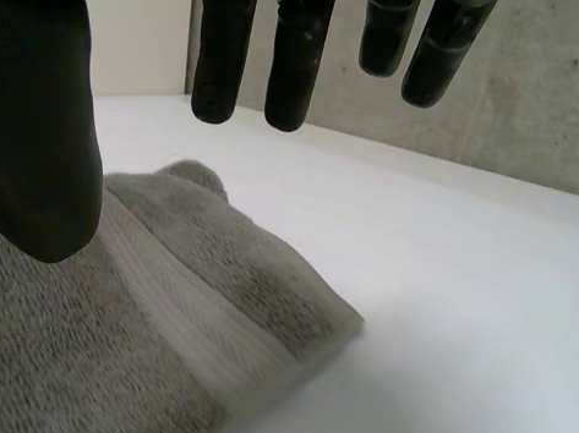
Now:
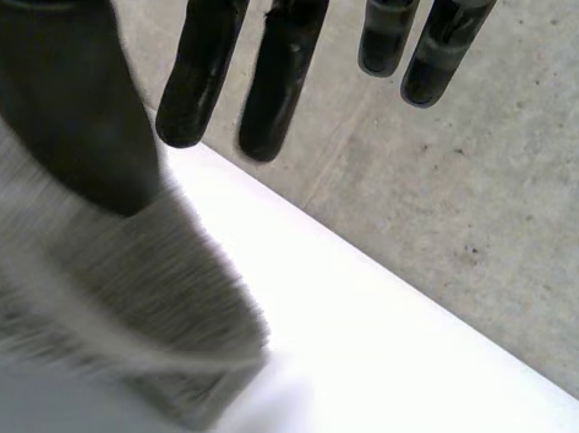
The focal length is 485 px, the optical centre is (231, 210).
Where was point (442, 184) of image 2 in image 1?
out of view
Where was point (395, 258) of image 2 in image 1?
[576, 180]
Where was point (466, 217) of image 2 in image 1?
out of view
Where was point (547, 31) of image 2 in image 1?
out of view
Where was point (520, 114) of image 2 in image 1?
out of view
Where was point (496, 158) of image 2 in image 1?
out of view
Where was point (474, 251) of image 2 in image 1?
out of view
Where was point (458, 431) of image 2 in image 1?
out of view
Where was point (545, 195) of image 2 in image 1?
out of view
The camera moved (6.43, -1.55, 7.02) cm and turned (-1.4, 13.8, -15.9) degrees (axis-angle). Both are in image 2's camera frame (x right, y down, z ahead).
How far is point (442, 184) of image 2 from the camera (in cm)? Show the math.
In image 1: out of view, so can't triangulate
Estimated depth ≈ 57.8 cm
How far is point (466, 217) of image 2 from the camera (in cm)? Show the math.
In image 1: out of view, so can't triangulate
Estimated depth ≈ 56.6 cm
